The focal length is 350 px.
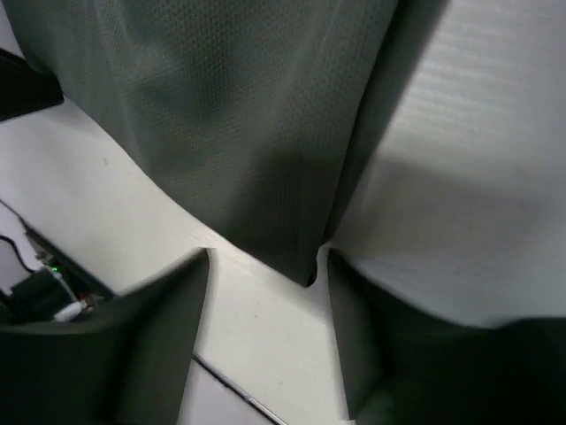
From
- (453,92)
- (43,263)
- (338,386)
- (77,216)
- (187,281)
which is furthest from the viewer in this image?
(43,263)

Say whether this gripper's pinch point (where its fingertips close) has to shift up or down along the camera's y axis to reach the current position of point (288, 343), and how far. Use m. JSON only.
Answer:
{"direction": "down", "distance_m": 0.061}

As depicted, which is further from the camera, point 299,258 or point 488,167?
point 299,258

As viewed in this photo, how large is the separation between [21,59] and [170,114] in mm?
131

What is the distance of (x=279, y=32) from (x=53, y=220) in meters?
0.399

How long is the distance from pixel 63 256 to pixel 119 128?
36.5 centimetres

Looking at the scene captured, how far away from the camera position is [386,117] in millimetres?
102

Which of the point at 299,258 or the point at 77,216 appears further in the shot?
the point at 77,216

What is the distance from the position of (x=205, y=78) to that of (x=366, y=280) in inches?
3.45

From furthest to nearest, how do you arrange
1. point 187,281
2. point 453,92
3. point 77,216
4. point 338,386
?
point 77,216 > point 338,386 > point 187,281 > point 453,92

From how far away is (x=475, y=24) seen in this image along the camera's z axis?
0.080 meters

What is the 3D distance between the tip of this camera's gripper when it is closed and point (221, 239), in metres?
0.056

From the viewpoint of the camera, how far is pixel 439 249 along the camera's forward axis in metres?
0.117

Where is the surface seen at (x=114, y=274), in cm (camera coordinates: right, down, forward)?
(-17.8, 5.9, 36.3)

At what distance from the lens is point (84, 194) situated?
289mm

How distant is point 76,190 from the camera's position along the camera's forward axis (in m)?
0.297

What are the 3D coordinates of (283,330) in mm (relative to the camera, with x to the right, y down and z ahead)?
(0, 68, 210)

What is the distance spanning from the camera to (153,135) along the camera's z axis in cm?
15.3

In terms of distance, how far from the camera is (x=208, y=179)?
0.489 feet

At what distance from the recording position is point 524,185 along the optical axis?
0.091 meters

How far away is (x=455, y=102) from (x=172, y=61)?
9.3 cm

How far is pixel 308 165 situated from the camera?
4.55 inches

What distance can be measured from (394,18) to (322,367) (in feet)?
0.604

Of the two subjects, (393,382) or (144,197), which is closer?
(393,382)

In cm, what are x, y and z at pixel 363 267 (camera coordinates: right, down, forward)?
(3.3, 2.1, 14.3)

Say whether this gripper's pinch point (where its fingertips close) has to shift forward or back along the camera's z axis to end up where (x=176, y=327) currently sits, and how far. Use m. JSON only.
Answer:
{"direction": "back", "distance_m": 0.046}

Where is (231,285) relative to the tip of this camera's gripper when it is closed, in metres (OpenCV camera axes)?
(-0.026, 0.026, 0.069)
